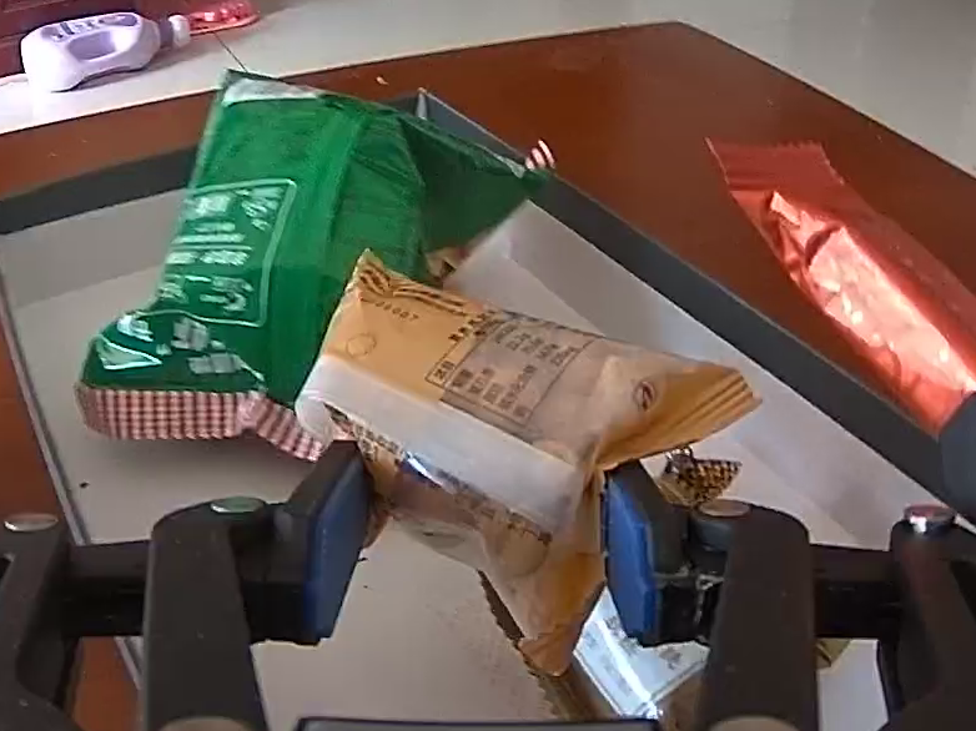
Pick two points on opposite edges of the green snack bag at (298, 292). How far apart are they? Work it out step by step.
True size: about 9.4 cm
Edges: (225, 437), (392, 109)
Apparent size = sqrt((392 - 225)^2 + (437 - 109)^2) = 368 px
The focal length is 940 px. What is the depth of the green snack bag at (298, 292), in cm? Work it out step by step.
Depth = focal length * true size / apparent size = 940 * 9.4 / 368 = 24.0 cm
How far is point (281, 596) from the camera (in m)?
0.100
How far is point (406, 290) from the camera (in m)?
0.156
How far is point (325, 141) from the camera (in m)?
0.232
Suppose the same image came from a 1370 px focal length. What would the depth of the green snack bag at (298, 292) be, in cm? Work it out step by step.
Depth = focal length * true size / apparent size = 1370 * 9.4 / 368 = 35.0 cm
